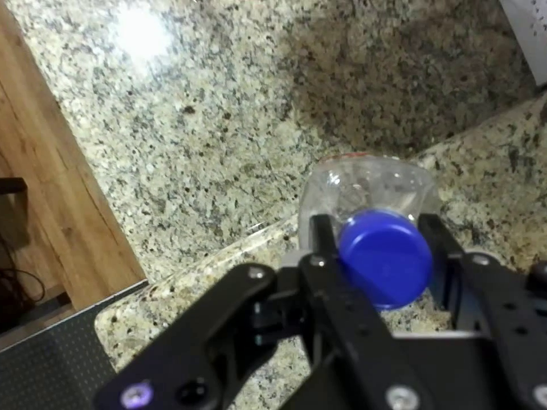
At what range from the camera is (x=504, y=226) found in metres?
0.30

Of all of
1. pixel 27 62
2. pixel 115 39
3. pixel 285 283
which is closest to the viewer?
pixel 285 283

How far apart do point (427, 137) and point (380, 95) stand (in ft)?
0.21

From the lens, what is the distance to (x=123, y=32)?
45.5 centimetres

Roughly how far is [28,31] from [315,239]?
471 mm

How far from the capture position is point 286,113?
43.6 centimetres

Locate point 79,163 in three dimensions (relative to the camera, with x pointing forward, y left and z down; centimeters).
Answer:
(137.8, 61.4, -13.2)

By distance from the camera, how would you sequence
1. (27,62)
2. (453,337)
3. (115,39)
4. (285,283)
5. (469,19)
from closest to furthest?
(453,337), (285,283), (469,19), (115,39), (27,62)

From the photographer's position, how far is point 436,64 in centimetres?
41.0

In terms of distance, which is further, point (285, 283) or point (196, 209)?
point (196, 209)

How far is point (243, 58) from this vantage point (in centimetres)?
43.9

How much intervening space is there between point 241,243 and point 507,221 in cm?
20.7

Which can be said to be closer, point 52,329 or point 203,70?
point 203,70

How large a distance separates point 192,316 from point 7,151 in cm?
156.9

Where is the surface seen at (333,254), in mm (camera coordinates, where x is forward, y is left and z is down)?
(133, -19, 16)

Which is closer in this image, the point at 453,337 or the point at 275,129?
the point at 453,337

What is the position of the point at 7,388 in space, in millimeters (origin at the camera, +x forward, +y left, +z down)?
(1473, 890, 617)

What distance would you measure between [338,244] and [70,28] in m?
0.45

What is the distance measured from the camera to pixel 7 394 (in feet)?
4.84

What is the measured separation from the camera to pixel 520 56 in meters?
0.40

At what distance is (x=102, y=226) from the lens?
1.38 m

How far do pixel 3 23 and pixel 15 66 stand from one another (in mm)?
142

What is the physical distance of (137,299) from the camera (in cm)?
35.9
